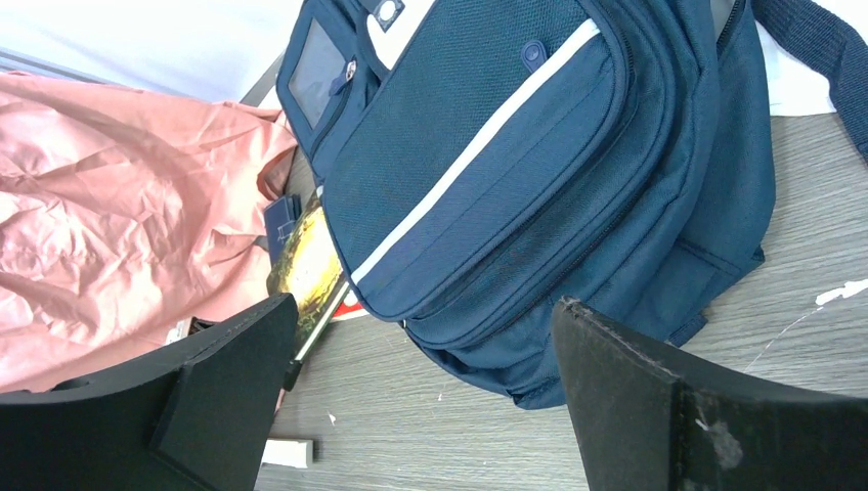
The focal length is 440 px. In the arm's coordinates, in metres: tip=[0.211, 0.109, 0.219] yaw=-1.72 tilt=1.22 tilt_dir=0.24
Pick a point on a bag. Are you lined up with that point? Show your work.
Bag: pixel (537, 145)
Going straight down, the gripper lands at: (565, 312)
Offset right in the image ~ -0.007 m
Offset up in the image ~ 0.087 m
Image right, in the arm's axes = (cos(yaw), sin(yaw)) = (cos(-1.72), sin(-1.72)) = (-0.149, -0.989)
Image up, in the arm's axes = (-sin(yaw), cos(yaw)) = (0.989, -0.149)
Move = offset right * image right + offset up * image up = -0.007 * (-0.149, -0.989) + 0.087 * (0.989, -0.149) = (0.087, -0.006) m
Target = tip + move = (0.211, 0.109) + (0.087, -0.006) = (0.298, 0.103) m
Length of the move = sqrt(0.087**2 + (-0.006)**2) = 0.087 m
Lined up (within 0.02 m)? 0.087 >= 0.02, so no
